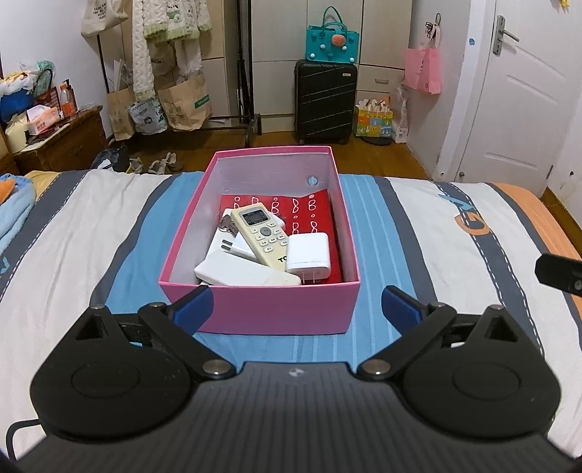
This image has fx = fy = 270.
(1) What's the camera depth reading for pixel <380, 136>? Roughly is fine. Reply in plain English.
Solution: Seen from the camera, pixel <380, 136> lies at a depth of 69 inches.
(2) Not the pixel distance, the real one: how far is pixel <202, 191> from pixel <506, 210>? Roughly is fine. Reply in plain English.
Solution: Measured point to point, pixel <202, 191> and pixel <506, 210> are 25 inches apart.
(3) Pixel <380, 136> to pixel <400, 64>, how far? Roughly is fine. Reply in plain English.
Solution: The 3D distance between pixel <380, 136> and pixel <400, 64> comes to 21 inches.
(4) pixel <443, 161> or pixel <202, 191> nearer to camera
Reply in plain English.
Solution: Between pixel <443, 161> and pixel <202, 191>, the lens is nearest to pixel <202, 191>.
